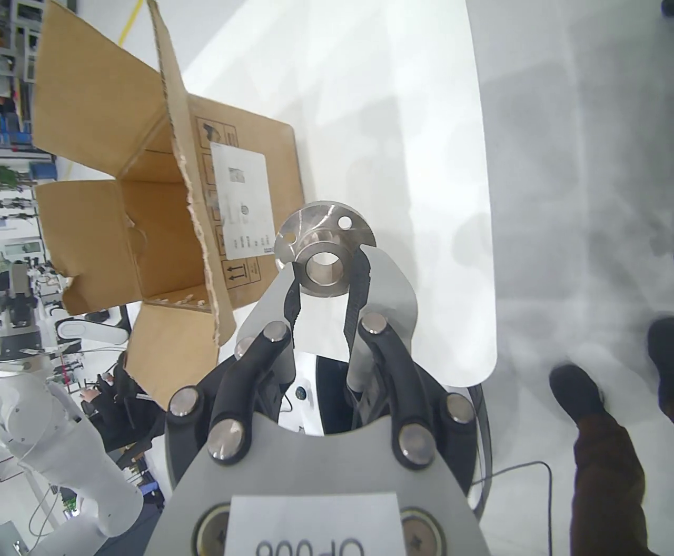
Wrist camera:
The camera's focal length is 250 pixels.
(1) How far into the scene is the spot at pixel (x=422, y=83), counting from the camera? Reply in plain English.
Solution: The camera sees the spot at pixel (x=422, y=83) at a depth of 10.0 inches.
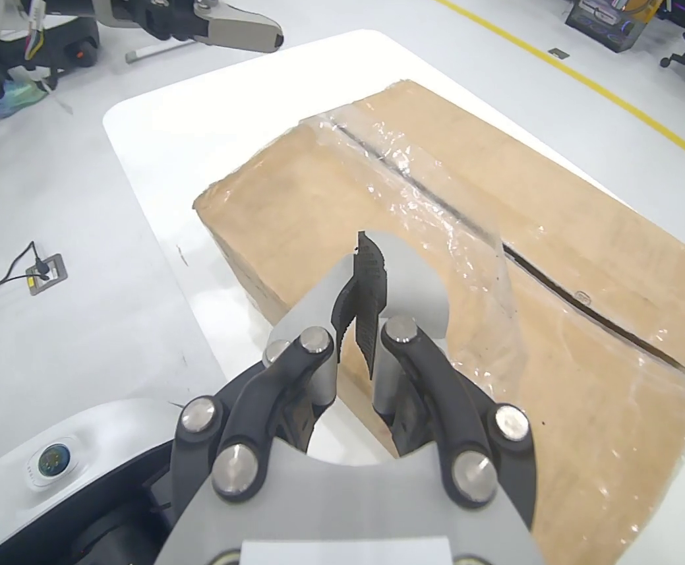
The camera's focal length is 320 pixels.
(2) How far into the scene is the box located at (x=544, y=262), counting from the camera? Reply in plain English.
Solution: The camera sees the box located at (x=544, y=262) at a depth of 7.6 inches.
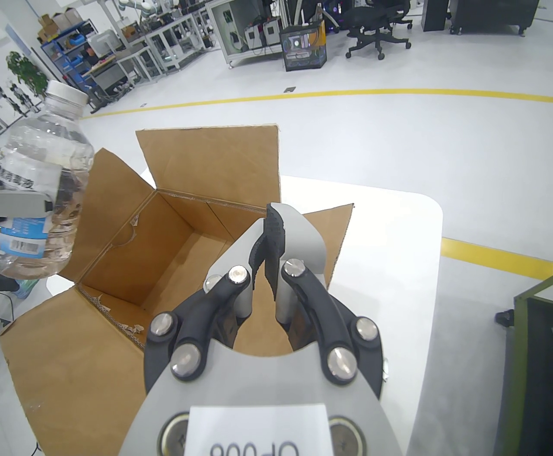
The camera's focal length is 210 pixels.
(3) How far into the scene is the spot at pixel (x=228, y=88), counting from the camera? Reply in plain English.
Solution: The camera sees the spot at pixel (x=228, y=88) at a depth of 106.5 inches.
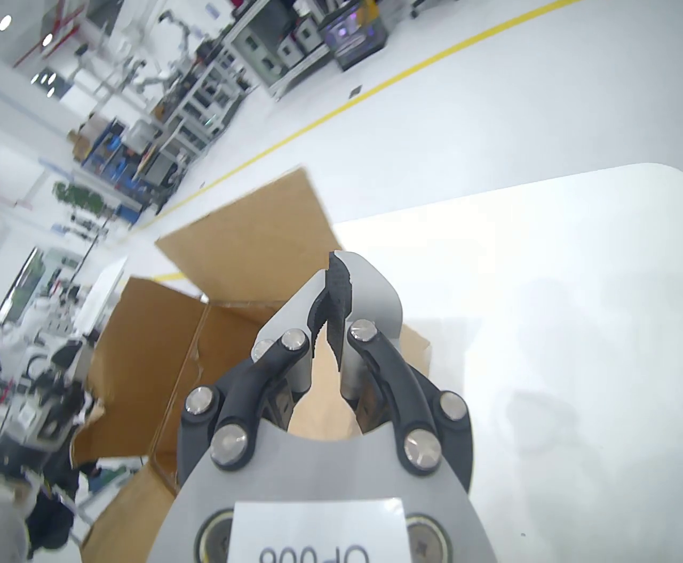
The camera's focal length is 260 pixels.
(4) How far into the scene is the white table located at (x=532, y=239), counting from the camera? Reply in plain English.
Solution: The camera sees the white table located at (x=532, y=239) at a depth of 11.7 inches.
